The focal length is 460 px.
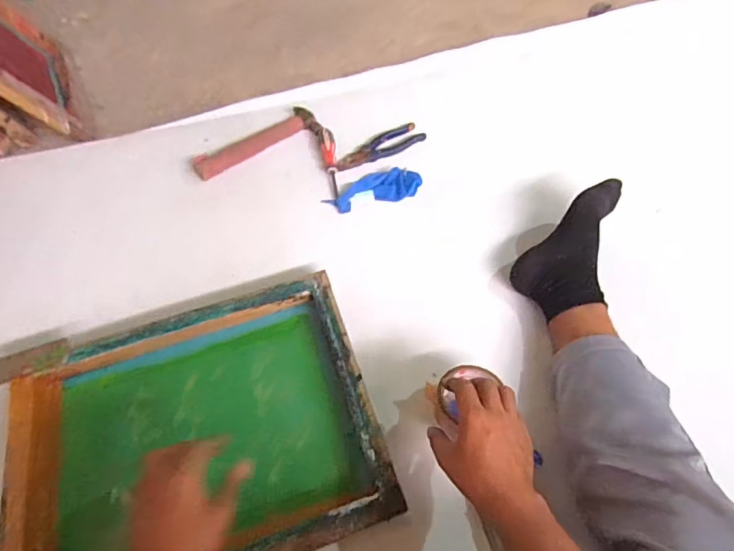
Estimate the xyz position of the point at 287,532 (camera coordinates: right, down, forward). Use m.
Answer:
(-0.091, 0.295, 0.524)

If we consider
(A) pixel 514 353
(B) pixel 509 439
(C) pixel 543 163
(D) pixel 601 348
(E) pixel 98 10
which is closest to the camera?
(B) pixel 509 439

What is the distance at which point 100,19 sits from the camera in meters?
1.146

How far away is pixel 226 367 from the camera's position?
65.2 cm

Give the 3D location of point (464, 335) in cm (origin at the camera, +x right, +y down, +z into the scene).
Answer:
(15.1, 9.3, 70.8)

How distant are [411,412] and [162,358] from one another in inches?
14.07

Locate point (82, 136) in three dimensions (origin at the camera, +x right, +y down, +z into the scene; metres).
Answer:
(-0.570, -0.280, 0.915)

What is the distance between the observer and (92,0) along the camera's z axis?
3.892 ft

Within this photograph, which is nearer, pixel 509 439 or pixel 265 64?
pixel 509 439

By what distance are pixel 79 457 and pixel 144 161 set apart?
0.535 metres

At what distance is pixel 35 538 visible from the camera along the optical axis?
1.757 feet

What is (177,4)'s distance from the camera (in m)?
1.214

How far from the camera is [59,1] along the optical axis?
115.9cm

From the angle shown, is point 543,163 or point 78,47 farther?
point 78,47

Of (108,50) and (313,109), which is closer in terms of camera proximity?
(313,109)

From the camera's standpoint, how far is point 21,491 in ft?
1.800

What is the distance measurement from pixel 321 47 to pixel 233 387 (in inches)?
35.41

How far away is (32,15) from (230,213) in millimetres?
807

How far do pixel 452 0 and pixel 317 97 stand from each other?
0.565 meters

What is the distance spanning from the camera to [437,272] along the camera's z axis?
2.557 feet

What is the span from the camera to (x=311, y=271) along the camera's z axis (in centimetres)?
70.4

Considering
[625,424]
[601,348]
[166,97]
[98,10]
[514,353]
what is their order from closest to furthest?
[625,424], [601,348], [514,353], [166,97], [98,10]

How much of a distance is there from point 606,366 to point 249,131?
0.750m
